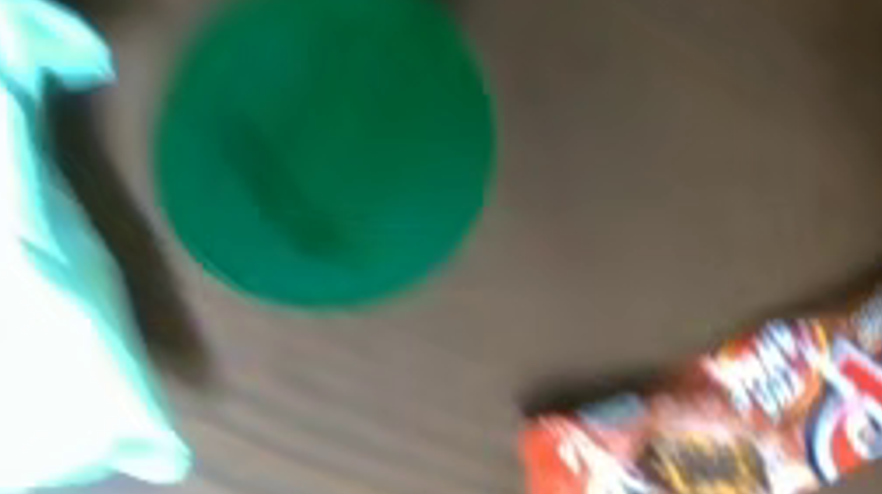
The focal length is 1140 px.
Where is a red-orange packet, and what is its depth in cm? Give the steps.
Position in the image: (670, 467)
Edges: (767, 323), (834, 478)
Apparent span = √((834 − 767)² + (478 − 323)²) = 169 px
True span ≈ 4.4 cm
Distance from the camera = focal length × true span / apparent span = 1140 × 4.4 / 169 = 29.7 cm
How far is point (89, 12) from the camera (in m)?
0.281
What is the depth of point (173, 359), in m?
0.286
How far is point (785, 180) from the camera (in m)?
0.314
